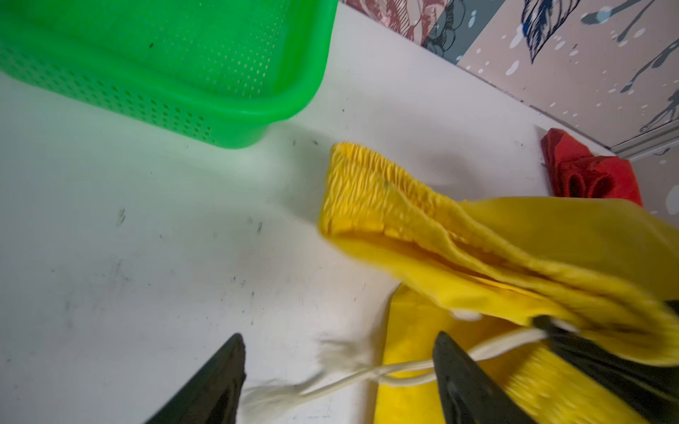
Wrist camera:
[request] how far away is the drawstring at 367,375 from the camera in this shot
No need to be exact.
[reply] 21 centimetres
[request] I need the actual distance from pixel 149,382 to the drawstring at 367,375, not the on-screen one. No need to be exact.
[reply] 16 centimetres
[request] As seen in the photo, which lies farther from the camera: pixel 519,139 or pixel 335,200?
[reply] pixel 519,139
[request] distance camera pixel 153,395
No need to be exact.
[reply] 15 centimetres
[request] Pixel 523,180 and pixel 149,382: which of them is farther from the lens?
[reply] pixel 523,180
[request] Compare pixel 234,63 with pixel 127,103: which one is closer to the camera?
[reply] pixel 127,103
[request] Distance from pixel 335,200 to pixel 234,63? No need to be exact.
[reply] 19 centimetres
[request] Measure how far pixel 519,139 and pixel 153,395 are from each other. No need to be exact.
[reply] 60 centimetres
